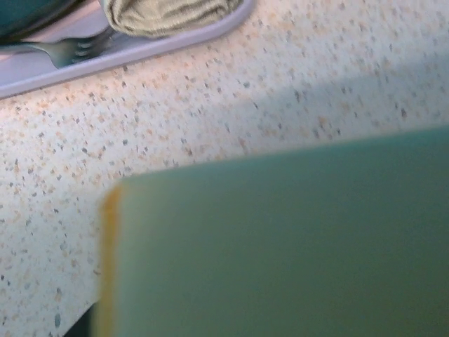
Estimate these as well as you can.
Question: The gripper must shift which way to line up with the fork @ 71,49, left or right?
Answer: Left

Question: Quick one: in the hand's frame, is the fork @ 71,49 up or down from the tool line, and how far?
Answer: 0.062 meters up

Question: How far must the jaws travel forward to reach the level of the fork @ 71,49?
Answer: 0.120 meters

